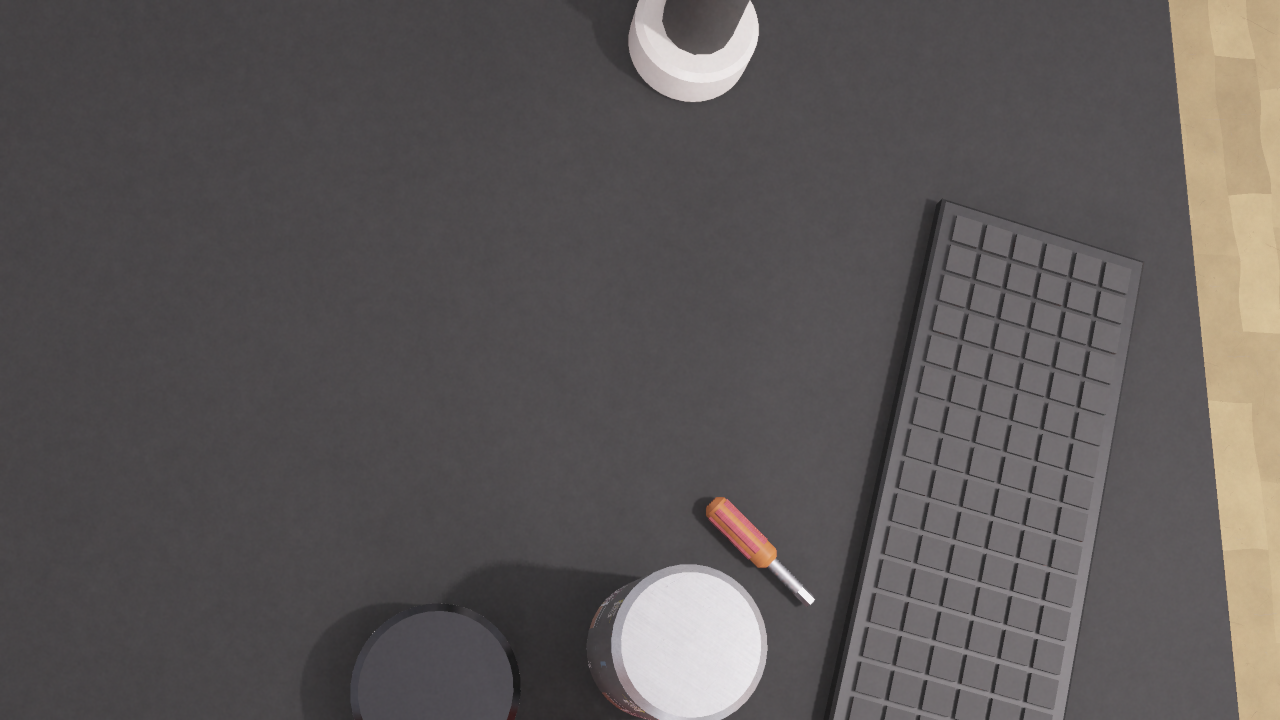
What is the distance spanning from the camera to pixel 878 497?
760 millimetres

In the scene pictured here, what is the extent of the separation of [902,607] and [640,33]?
35.5 cm

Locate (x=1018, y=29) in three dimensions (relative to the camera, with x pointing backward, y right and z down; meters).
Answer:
(-0.855, 0.238, -0.208)

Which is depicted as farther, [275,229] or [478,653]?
[275,229]

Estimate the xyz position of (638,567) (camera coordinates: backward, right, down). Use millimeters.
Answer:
(-744, -1, 114)

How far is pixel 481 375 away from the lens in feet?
2.47

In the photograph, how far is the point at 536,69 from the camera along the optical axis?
80.0 cm

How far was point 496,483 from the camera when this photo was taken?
742 millimetres

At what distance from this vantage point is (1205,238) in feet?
5.53

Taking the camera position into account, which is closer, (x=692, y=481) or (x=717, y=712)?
(x=717, y=712)

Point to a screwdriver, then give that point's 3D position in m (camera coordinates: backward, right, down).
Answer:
(753,544), at (-0.741, 0.062, 0.101)

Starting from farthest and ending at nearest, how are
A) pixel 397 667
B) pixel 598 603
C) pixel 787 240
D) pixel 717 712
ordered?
pixel 787 240, pixel 598 603, pixel 397 667, pixel 717 712

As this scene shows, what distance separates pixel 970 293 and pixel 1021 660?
0.21 meters

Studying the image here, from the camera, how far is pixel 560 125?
0.79m

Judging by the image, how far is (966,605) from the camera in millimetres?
749

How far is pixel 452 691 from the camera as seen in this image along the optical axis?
681mm

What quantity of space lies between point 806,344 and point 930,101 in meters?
0.18

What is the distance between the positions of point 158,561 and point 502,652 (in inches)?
7.35
